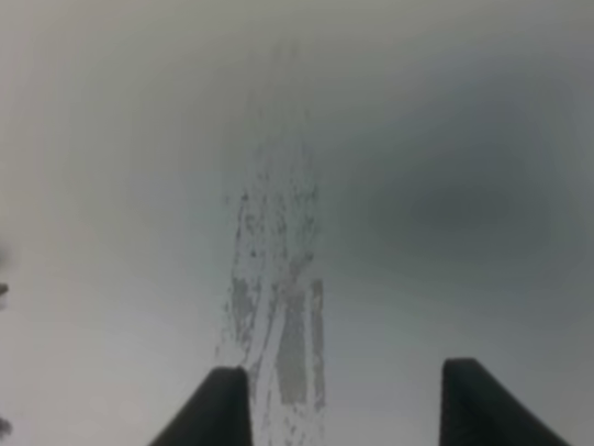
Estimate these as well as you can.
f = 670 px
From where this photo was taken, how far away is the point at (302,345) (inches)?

13.1 in.

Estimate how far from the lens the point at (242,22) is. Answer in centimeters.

33.3 cm.

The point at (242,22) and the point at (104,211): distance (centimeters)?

11.5 cm.

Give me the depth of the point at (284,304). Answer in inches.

13.1 in.

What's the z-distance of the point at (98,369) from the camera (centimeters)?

33.5 cm.

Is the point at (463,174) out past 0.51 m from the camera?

No.

